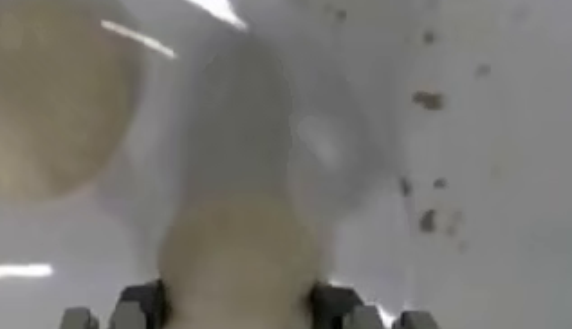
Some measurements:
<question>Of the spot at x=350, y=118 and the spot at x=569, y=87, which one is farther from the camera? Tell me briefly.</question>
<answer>Probably the spot at x=569, y=87.</answer>
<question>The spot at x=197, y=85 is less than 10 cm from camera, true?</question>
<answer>no</answer>
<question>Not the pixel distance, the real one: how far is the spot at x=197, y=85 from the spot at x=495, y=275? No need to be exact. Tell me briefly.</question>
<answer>17 cm or so.</answer>
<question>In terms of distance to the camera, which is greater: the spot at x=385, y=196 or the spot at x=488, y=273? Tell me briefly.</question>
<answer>the spot at x=488, y=273</answer>
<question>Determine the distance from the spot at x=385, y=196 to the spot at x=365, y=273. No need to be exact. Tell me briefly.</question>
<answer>Just about 4 cm.</answer>
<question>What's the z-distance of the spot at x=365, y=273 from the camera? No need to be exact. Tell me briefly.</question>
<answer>Close to 26 cm.</answer>
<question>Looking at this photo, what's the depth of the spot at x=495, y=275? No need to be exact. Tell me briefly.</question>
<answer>It's about 30 cm away.</answer>
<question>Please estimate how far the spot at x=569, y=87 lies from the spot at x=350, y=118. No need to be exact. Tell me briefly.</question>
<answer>I get 13 cm.</answer>
